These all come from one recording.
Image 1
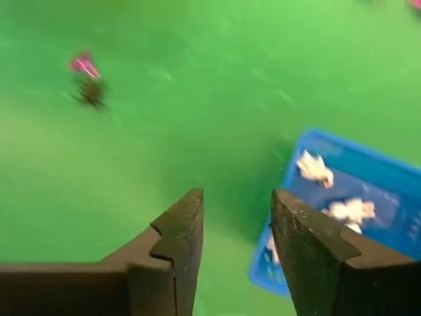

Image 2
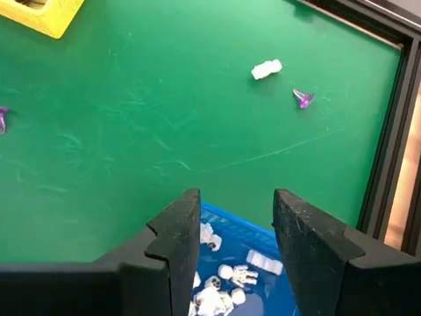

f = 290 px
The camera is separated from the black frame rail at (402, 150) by 29.2 cm.
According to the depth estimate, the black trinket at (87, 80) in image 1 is 25.6 cm from the camera.
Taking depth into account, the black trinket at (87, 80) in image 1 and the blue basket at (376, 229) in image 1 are 28.2 cm apart.
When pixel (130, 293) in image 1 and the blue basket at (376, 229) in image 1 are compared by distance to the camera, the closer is pixel (130, 293) in image 1.
